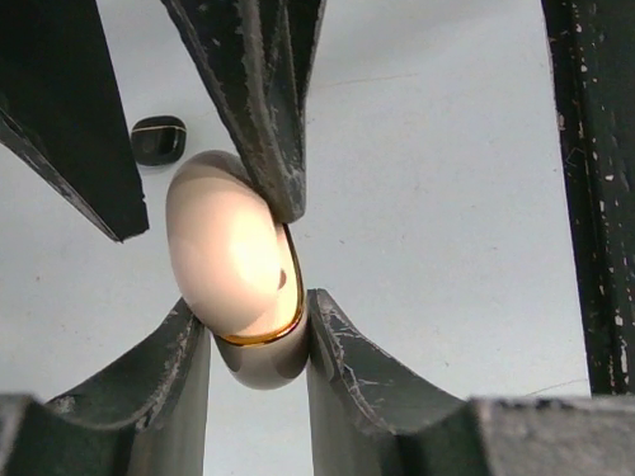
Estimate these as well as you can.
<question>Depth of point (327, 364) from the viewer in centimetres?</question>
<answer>~9.8 cm.</answer>
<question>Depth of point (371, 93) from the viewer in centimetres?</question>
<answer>~45.1 cm.</answer>
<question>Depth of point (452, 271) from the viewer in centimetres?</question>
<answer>~40.1 cm.</answer>
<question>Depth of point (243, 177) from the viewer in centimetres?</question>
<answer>~12.8 cm.</answer>
